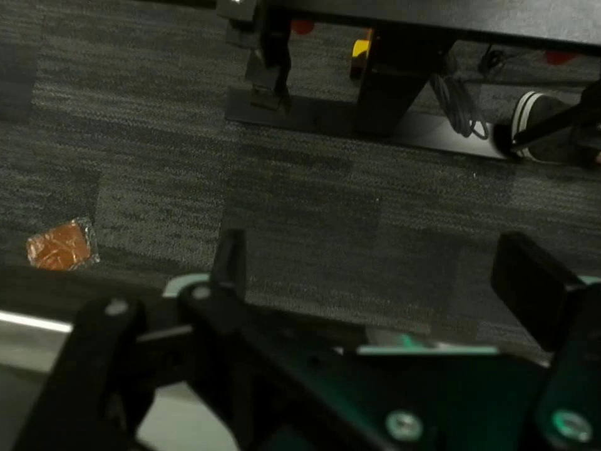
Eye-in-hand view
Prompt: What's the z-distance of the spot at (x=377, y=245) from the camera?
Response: Roughly 1116 mm.

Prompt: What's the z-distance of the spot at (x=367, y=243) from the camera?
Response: Roughly 1118 mm.

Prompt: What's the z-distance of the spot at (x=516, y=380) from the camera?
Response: Roughly 89 mm.

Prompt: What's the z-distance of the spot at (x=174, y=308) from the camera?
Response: Roughly 115 mm.

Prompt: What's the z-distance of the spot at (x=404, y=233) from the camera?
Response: Roughly 1113 mm.

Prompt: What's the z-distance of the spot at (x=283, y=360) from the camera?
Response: Roughly 83 mm.

